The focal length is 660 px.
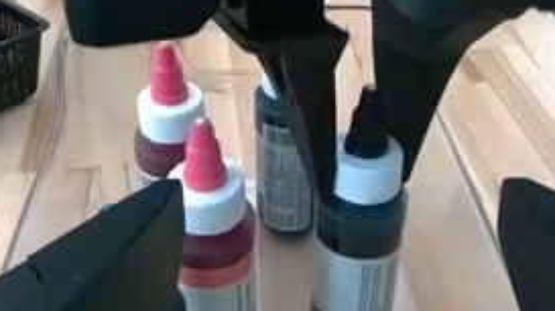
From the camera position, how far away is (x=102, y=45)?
0.553 feet

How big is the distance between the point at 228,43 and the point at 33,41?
144 millimetres

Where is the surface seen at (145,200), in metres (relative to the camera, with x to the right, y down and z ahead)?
(-0.019, 0.006, 0.097)

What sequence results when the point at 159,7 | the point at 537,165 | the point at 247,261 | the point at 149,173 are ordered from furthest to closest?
the point at 537,165
the point at 149,173
the point at 247,261
the point at 159,7

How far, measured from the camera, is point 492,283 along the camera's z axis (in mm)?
325

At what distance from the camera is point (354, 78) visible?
45.9cm

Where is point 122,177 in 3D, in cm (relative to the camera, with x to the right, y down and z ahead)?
(-8.9, 1.2, 38.3)

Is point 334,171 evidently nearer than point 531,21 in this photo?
Yes

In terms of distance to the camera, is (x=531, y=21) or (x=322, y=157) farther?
(x=531, y=21)

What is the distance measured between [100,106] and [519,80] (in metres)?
0.291

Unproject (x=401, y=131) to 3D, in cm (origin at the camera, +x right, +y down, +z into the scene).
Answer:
(4.4, -0.9, 23.5)

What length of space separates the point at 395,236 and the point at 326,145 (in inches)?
1.81

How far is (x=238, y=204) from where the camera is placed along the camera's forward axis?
232mm

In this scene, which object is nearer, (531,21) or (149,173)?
(149,173)

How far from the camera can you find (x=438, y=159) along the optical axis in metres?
0.397

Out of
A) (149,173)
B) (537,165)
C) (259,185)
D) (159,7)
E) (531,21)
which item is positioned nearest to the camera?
(159,7)

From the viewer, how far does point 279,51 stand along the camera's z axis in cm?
19.8

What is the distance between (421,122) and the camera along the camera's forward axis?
0.235 m

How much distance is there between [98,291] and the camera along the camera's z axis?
72 mm

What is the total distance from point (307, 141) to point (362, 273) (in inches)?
2.35

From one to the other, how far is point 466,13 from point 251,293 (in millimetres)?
152

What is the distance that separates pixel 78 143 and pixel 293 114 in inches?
8.85

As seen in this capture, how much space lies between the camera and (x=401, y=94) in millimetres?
229
